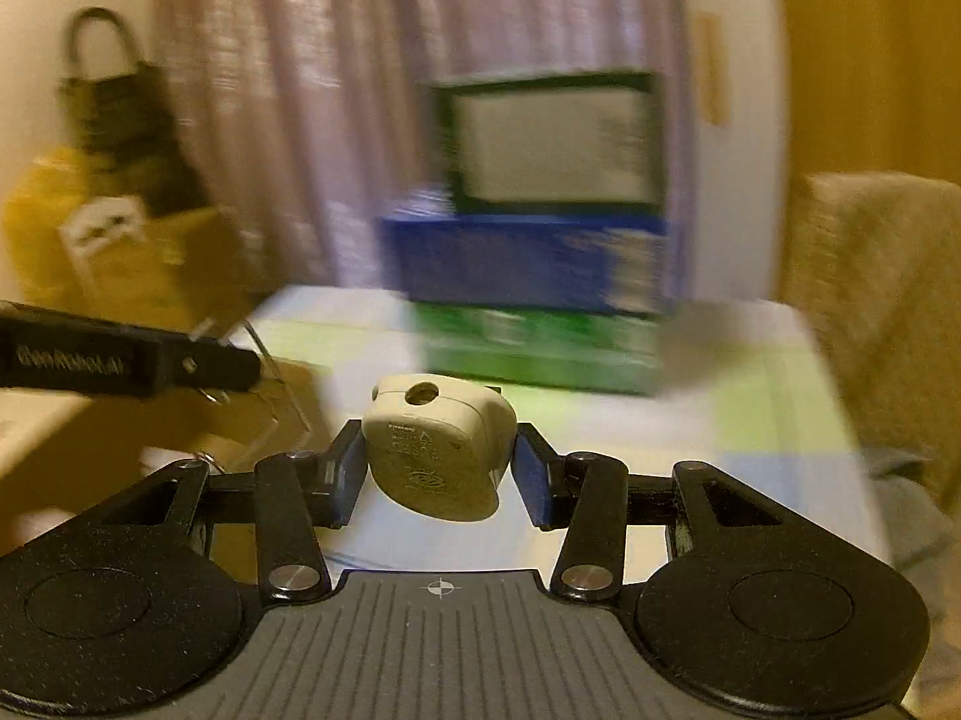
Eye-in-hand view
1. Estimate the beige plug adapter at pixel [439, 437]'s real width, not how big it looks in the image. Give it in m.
About 0.039 m
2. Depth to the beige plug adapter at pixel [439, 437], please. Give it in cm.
About 12.2 cm
